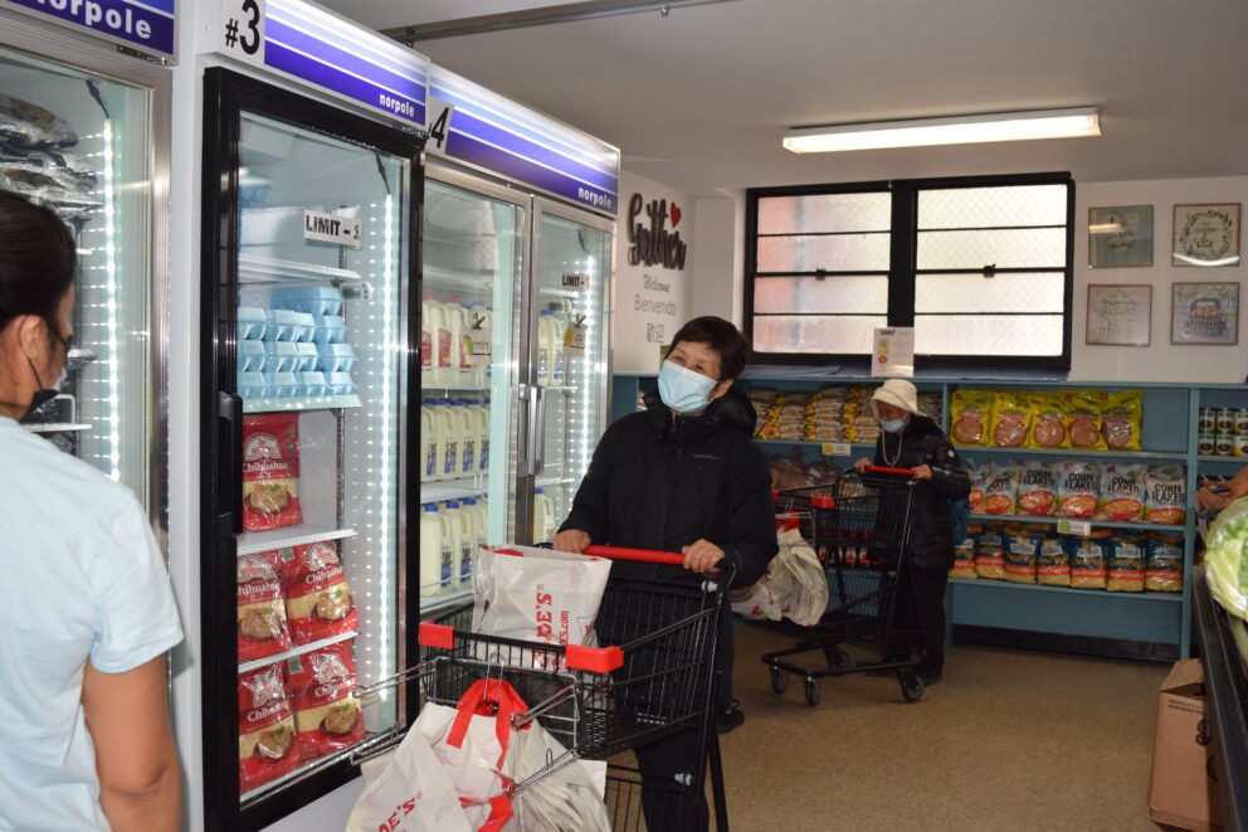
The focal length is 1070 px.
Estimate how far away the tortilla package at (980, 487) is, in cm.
710.5
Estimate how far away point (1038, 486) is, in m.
6.96
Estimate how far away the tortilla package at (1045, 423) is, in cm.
692.2
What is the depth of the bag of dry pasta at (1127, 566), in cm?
669.9
